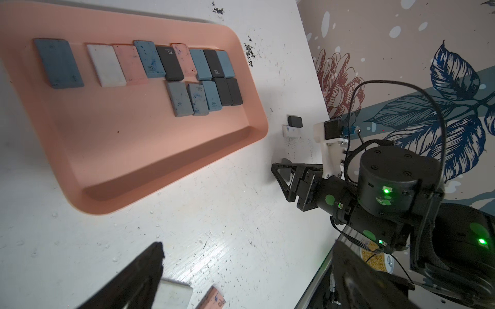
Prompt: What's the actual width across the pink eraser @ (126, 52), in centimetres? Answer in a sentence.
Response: A grasp on the pink eraser @ (126, 52) requires a jaw opening of about 2.5 cm.

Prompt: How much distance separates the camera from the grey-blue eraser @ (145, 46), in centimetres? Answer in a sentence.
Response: The range from the camera to the grey-blue eraser @ (145, 46) is 23.1 cm.

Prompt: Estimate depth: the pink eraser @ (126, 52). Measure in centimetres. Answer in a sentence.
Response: In this image, the depth of the pink eraser @ (126, 52) is roughly 21.6 cm.

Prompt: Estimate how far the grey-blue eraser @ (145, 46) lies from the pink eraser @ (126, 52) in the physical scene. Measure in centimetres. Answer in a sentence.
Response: The distance from the pink eraser @ (126, 52) to the grey-blue eraser @ (145, 46) is 2.6 cm.

